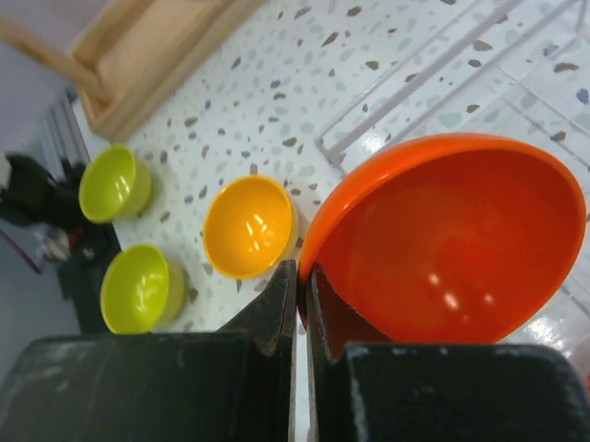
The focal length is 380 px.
The point at [84, 140] has a depth from the camera of 68.5cm.
The camera's distance to the point at [103, 52] comes out to 71.3cm.
The distance from the camera to the point at [326, 5] is 50.3cm.
In camera coordinates, the point at [445, 157] has a depth of 14.7cm.
The depth of the point at [309, 19] is 51.0cm.
The point at [229, 66] sits 55.9cm from the camera.
The point at [214, 113] lies at roughly 54.6cm from the camera.
